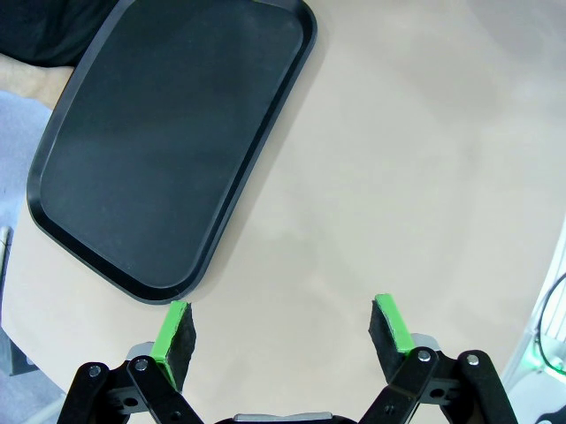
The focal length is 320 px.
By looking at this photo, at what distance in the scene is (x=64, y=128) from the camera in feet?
1.020

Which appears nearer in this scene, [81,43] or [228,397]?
[228,397]

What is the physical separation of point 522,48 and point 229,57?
33.8cm

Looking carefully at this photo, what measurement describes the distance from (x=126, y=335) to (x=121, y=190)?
15.2cm

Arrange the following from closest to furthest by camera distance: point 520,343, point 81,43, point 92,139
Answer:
point 520,343 → point 92,139 → point 81,43

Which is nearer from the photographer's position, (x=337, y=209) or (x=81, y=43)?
(x=337, y=209)

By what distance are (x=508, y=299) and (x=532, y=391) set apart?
13.9 cm

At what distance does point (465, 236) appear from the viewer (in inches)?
10.38

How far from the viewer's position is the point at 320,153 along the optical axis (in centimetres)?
28.1

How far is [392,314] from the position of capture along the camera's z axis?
0.117m

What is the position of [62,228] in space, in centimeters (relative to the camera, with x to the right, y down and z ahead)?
(-25.0, 1.2, 30.5)

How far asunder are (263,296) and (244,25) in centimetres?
27.3

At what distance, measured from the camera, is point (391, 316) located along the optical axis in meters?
0.117

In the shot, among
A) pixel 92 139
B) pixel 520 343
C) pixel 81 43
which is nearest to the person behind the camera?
pixel 520 343

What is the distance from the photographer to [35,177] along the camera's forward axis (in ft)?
1.010

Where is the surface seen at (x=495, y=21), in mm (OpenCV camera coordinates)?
(252, -232, 264)

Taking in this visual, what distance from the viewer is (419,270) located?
10.54 inches

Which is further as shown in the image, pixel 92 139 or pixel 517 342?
pixel 92 139

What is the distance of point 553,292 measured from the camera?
0.814 feet

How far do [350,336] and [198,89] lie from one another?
277mm

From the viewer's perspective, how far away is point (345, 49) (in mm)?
282

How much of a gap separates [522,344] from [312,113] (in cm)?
32.4

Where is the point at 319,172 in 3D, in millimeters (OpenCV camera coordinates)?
(33, -40, 280)
